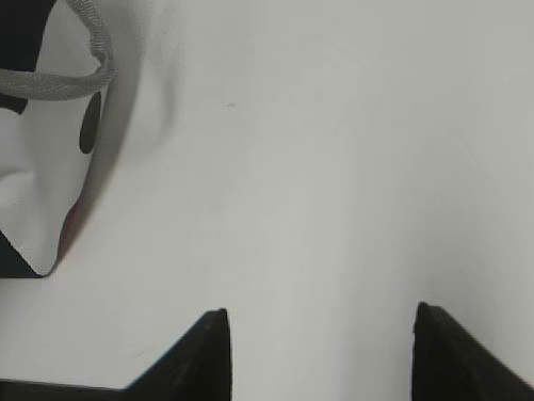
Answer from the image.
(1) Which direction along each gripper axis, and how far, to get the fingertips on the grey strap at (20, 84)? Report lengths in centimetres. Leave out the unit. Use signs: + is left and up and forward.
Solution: +16.0, +2.9, +20.1
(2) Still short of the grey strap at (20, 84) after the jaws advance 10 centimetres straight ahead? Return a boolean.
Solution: true
